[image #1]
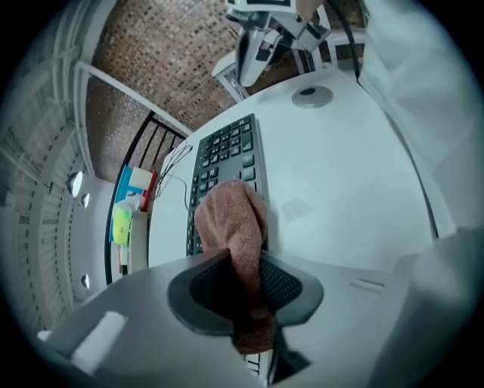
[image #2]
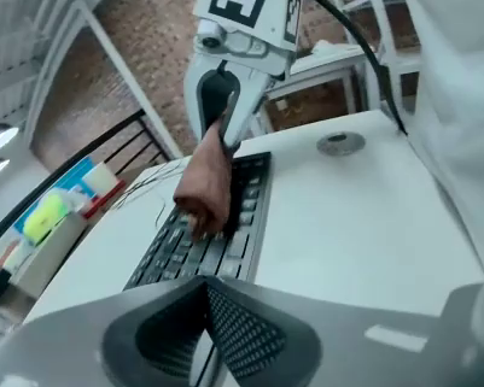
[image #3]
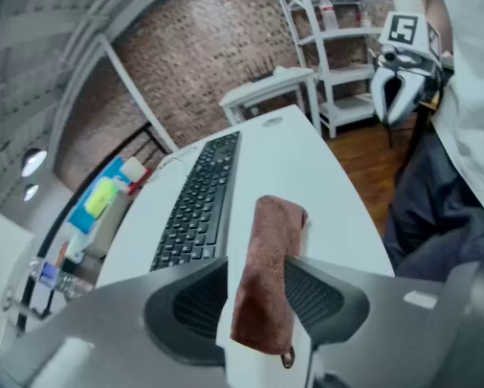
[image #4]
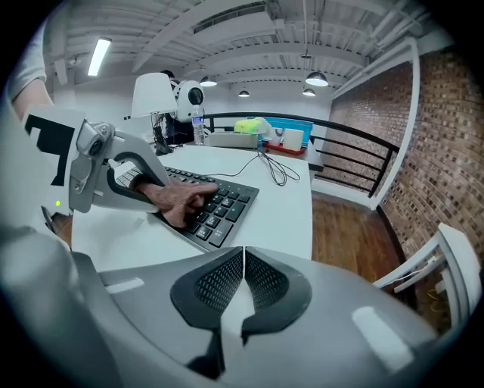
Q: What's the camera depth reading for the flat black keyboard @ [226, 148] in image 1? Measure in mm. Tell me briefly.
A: Approximately 167 mm.
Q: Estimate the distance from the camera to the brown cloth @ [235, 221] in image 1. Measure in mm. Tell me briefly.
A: Roughly 107 mm from the viewpoint.
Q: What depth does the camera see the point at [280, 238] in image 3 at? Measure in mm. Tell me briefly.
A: About 143 mm from the camera.
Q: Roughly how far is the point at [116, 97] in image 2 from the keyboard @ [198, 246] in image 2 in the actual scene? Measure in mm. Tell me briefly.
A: Approximately 2734 mm.
